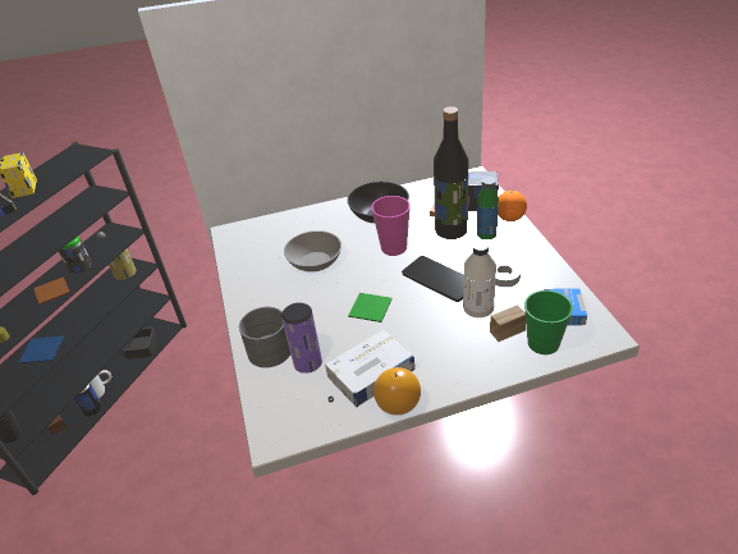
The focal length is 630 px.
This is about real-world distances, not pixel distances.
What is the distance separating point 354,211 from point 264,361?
45.3 centimetres

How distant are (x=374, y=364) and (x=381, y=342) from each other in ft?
0.176

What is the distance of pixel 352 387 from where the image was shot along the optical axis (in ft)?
3.550

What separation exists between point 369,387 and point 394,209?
467 millimetres

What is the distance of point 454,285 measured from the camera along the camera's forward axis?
1297 mm

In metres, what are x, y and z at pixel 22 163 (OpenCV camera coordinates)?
(-0.945, -0.312, 1.792)

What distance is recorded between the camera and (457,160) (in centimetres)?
130.8

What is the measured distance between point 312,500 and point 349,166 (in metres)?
0.970

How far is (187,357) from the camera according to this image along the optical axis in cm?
234.2

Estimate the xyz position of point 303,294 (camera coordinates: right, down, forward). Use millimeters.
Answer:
(-136, 37, 1331)

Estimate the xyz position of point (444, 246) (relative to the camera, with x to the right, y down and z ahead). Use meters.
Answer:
(0.171, -0.070, 1.415)

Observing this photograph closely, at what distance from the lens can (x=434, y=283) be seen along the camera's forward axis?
4.295ft

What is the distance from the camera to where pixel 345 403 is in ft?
3.615

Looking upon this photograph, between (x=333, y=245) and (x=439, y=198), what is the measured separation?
0.847ft

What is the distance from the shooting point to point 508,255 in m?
1.371

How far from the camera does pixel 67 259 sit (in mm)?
1985

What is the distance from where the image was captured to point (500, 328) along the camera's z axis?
3.783 feet

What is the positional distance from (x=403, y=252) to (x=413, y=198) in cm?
21.8
